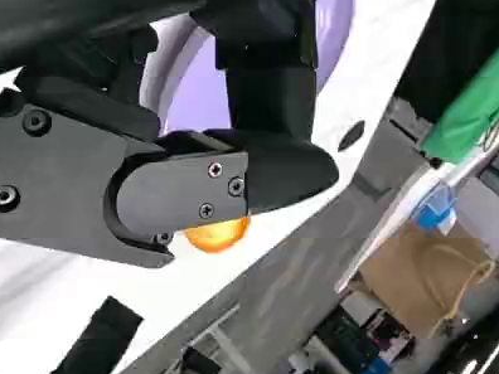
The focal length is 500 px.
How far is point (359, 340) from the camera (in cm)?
494.4
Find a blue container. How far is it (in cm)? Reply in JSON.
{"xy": [434, 209], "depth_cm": 120.7}
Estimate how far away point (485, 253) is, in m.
1.229
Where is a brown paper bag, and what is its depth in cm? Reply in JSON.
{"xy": [427, 276], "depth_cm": 121.4}
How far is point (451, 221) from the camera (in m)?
1.269
